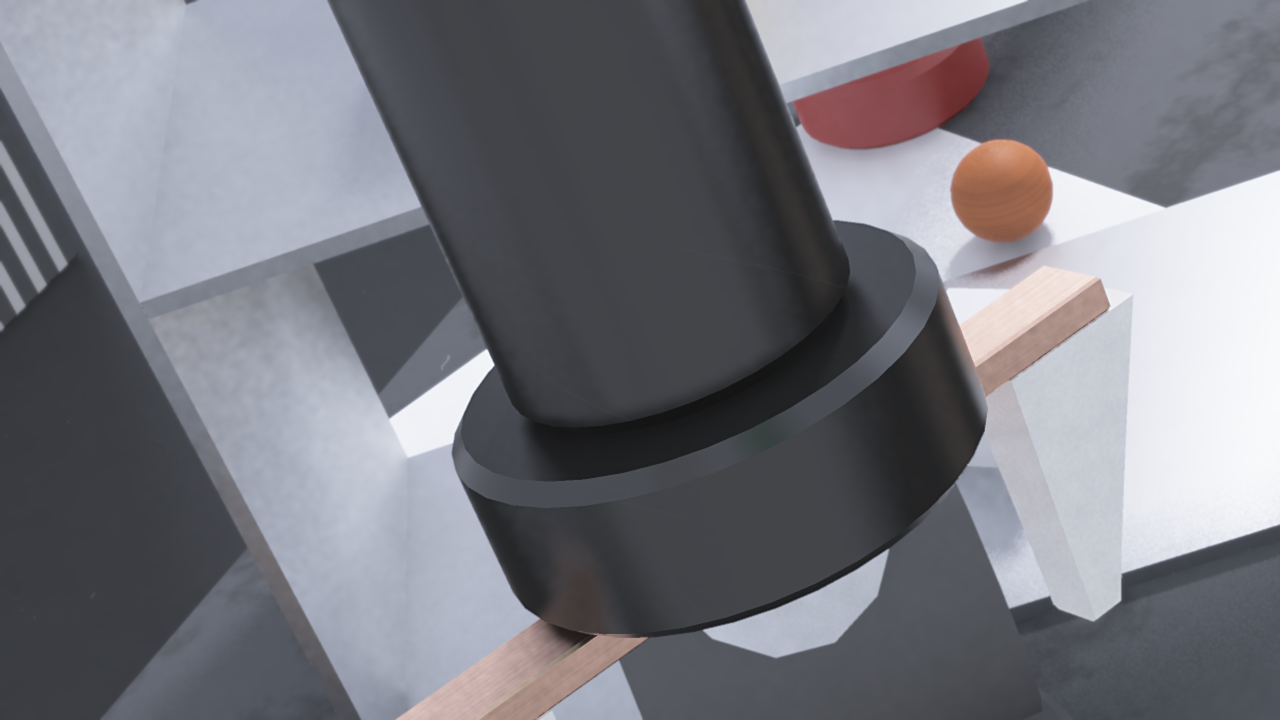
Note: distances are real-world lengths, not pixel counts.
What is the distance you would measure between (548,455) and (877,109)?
949mm

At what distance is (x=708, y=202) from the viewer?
1.299 feet

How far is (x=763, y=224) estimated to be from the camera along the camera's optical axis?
40.2 cm

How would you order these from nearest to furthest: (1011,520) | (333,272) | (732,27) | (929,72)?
(732,27), (1011,520), (929,72), (333,272)

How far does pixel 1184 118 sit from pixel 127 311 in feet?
1.70

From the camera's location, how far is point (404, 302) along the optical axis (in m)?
3.00

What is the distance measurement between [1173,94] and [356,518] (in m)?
0.41

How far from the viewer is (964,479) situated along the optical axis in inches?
44.66

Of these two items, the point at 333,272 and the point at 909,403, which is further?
the point at 333,272

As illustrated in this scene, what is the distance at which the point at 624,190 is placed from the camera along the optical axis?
0.39 meters

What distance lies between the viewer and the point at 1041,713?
0.97 metres

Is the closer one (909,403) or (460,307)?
(909,403)

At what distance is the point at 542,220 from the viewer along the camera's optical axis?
15.51 inches

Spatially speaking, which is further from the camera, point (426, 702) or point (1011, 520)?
point (1011, 520)

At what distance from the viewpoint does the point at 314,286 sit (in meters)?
1.22

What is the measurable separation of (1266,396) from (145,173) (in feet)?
1.36

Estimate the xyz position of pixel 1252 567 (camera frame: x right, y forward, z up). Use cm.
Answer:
(21.3, 105.0, -7.2)

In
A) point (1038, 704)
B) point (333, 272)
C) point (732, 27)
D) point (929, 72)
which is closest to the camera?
point (732, 27)

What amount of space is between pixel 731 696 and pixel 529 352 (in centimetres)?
47.9

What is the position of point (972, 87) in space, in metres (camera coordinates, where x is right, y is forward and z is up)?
(0.150, 1.361, 0.123)

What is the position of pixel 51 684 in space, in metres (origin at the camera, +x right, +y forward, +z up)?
(-0.520, 2.669, -0.287)

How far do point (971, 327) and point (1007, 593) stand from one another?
624 mm

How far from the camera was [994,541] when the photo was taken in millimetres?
1099
